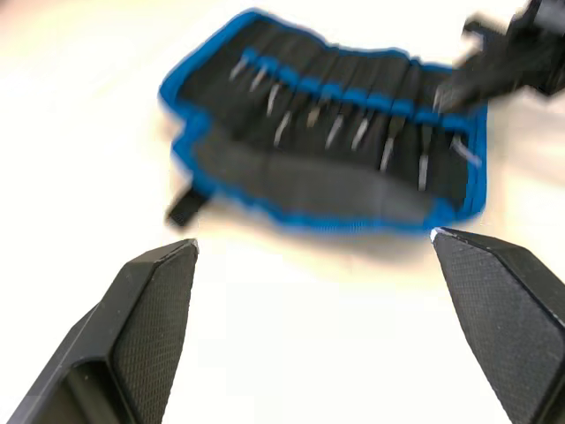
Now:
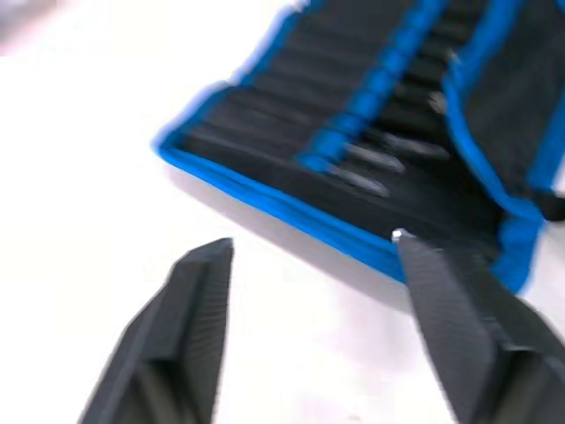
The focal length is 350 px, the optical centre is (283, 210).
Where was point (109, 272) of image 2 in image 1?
[53, 261]
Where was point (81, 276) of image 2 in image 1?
[25, 264]
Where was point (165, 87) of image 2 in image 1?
[113, 120]
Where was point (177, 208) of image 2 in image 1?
[117, 213]
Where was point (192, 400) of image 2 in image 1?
on the gripper
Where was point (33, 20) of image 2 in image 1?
out of view
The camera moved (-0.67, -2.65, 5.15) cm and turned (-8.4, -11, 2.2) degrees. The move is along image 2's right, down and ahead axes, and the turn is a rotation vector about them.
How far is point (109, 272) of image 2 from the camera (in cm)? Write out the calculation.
In image 1: (53, 261)
Lens distortion: small
Corrected for the turn = (53, 261) rotated by (8.4, 11, -2.2) degrees = (142, 213)
Parallax in y = 213 - 272 = -59 px
Pixels from centre = 213 - 210 = 3 px
Depth = (focal length · move down - pixels from centre · move ahead) / parallax = (350 · (-2.65) - 3 · 5.15) / (-59) = (-927.5 - 15.45) / (-59) = -942.95 / (-59) = 16.0 cm
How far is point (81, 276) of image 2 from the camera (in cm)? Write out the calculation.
In image 1: (25, 264)
Lens distortion: small
Corrected for the turn = (25, 264) rotated by (8.4, 11, -2.2) degrees = (120, 217)
Parallax in y = 217 - 276 = -59 px
Pixels from centre = 217 - 210 = 7 px
Depth = (focal length · move down - pixels from centre · move ahead) / parallax = (350 · (-2.65) - 7 · 5.15) / (-59) = (-927.5 - 36.05) / (-59) = -963.55 / (-59) = 16.3 cm
